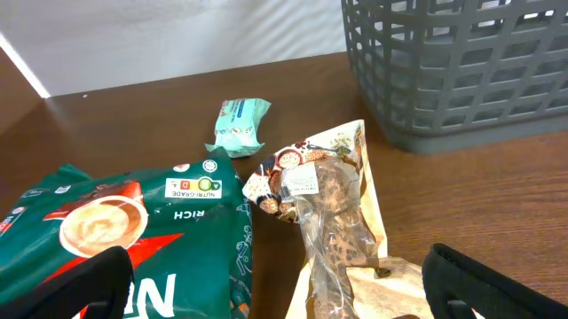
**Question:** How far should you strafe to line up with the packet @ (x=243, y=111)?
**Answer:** Left: 54 millimeters

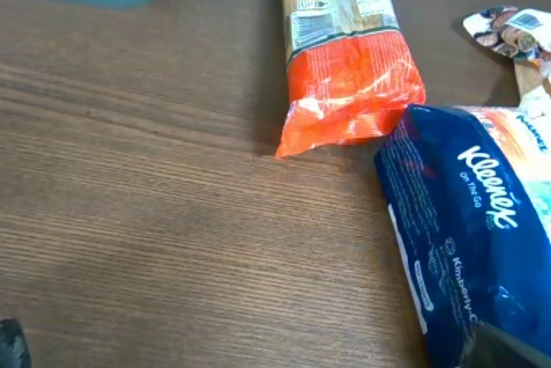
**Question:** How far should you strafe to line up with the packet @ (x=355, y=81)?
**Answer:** Right: 58 millimeters

